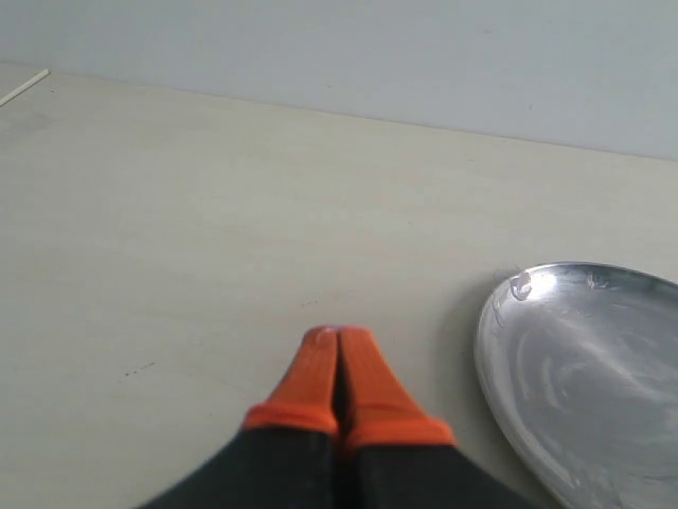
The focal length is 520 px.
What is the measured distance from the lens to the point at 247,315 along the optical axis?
355mm

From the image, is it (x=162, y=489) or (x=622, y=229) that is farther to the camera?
(x=622, y=229)

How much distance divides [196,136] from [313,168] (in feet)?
0.436

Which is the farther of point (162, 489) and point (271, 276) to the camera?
point (271, 276)

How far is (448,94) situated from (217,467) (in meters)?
0.625

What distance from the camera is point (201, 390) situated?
0.303 meters

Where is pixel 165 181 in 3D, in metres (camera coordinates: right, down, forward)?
(-0.157, -0.045, 0.479)

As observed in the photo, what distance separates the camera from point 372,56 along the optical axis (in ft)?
2.026

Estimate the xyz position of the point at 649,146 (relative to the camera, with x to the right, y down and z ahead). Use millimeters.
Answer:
(395, -106, 665)

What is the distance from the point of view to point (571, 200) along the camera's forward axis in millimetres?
548

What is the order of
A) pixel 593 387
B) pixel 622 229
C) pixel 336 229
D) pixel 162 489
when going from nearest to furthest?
pixel 162 489
pixel 593 387
pixel 336 229
pixel 622 229

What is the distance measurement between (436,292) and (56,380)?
25.9 cm

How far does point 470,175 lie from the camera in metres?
0.567

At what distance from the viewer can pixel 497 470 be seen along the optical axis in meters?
0.285

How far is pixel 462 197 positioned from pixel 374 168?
97 mm

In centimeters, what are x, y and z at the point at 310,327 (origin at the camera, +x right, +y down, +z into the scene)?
(-1.8, 6.5, 35.4)

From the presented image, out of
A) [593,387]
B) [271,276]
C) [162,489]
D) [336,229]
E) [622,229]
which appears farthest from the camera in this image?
[622,229]

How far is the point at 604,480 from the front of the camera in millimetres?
285

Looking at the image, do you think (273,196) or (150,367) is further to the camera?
(273,196)

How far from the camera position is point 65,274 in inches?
14.43

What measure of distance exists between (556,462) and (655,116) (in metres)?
0.515

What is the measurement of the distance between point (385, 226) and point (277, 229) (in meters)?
0.097

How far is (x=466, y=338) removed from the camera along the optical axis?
0.362 meters
